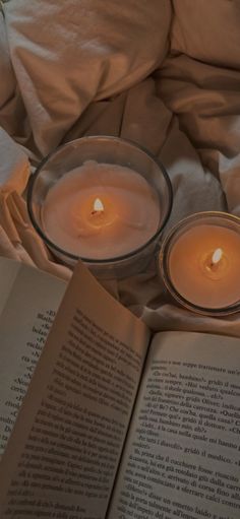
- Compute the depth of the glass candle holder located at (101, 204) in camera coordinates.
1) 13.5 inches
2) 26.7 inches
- 2
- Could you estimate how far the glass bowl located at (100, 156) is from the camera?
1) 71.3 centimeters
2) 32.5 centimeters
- 1
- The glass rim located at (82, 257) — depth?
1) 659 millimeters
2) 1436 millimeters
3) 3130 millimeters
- 1
